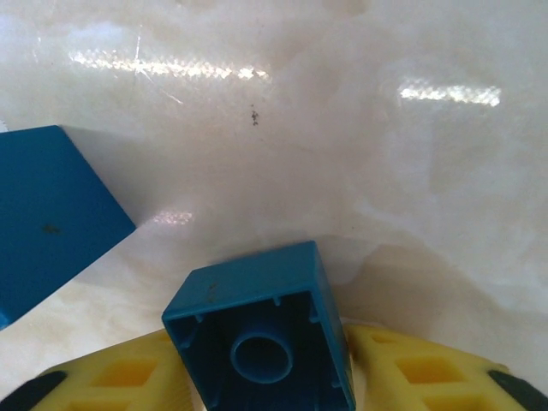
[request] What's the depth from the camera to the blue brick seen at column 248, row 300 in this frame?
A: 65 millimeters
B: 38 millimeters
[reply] A
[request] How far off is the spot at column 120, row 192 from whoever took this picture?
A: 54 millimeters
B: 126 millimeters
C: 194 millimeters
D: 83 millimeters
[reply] D
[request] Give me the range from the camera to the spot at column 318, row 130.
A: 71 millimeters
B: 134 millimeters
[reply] A
